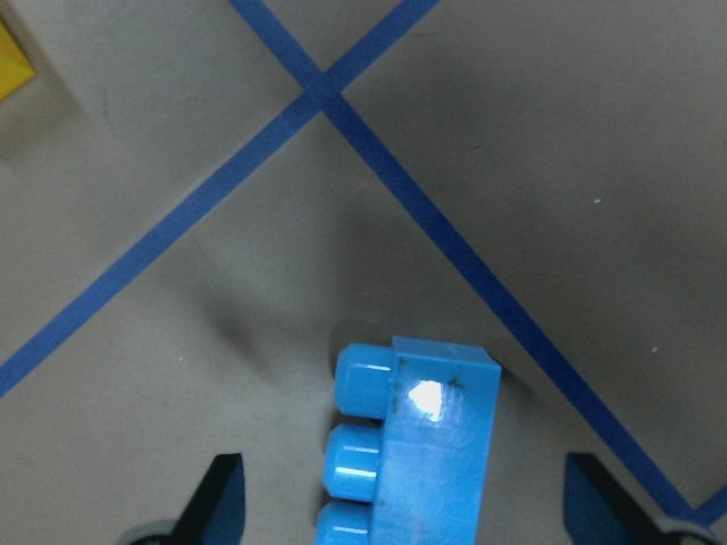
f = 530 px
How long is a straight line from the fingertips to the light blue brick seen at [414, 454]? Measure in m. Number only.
0.03

